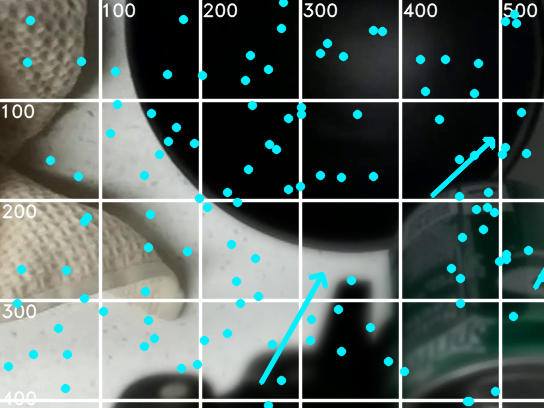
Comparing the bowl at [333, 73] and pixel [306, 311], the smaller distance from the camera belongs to the bowl at [333, 73].
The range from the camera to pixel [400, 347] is 137 mm.
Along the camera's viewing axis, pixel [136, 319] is 353 mm out.
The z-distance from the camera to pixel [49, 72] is 280 mm.
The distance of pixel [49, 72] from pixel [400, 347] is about 188 mm.
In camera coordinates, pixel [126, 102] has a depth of 309 mm.
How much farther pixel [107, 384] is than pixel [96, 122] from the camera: 59 mm.
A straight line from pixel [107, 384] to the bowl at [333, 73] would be 196 mm long.
